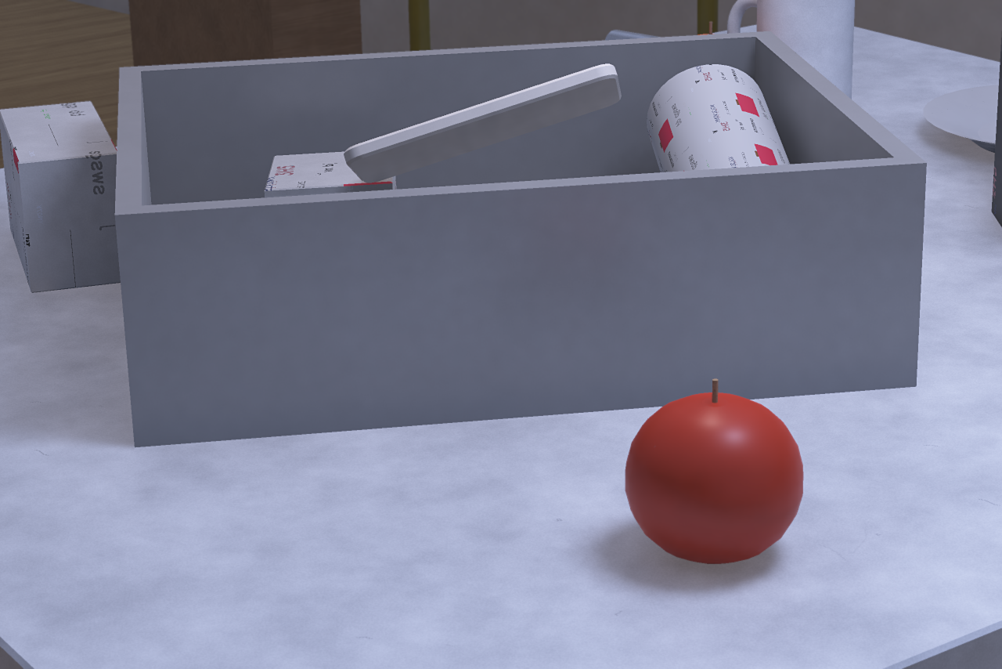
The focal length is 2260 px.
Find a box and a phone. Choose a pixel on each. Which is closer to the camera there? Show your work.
Box: pixel (61, 195), depth ≈ 131.9 cm
Phone: pixel (484, 124), depth ≈ 118.3 cm
Compare the depths: 118.3 < 131.9
Answer: phone
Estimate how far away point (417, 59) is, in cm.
136.3
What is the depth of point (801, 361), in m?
1.152
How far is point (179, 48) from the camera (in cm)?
407.9
